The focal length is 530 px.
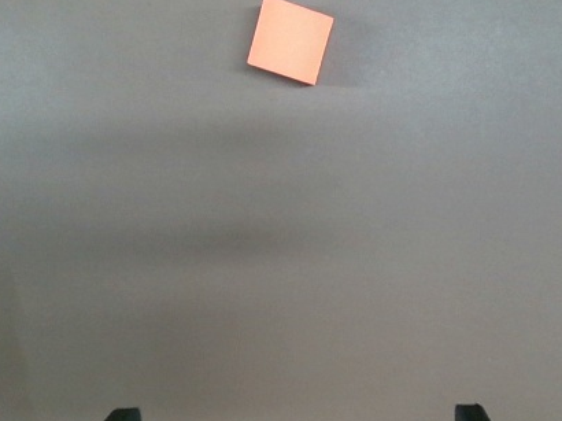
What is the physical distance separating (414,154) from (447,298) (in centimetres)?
16.0

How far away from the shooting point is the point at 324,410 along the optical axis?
60.0cm

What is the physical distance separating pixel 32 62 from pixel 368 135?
341 mm

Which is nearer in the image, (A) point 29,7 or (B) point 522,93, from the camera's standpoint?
(B) point 522,93

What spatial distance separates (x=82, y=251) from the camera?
0.59 metres

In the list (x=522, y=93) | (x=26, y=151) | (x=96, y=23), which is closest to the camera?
(x=522, y=93)

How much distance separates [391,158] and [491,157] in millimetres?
101

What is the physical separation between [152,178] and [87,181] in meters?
0.07

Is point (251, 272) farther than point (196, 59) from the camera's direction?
Yes

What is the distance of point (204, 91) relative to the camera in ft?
1.77

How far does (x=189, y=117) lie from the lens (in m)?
0.55

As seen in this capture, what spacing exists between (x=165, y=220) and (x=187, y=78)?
14.7 centimetres

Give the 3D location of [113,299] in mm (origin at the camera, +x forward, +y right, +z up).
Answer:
(598, -182, -98)

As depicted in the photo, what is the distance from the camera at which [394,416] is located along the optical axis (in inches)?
23.32

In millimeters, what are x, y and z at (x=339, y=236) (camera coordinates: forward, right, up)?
(555, 62, -28)

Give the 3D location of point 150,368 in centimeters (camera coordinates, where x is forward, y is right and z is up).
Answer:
(61.1, -14.6, -17.8)

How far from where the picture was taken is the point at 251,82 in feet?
1.75

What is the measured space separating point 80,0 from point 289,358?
42.4 cm

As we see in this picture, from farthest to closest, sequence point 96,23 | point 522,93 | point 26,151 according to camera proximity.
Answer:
point 26,151 → point 96,23 → point 522,93

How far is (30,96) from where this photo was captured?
56.1cm

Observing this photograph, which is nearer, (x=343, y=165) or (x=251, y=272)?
(x=343, y=165)

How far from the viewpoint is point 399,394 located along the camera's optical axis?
58.6 centimetres

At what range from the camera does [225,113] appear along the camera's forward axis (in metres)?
0.54
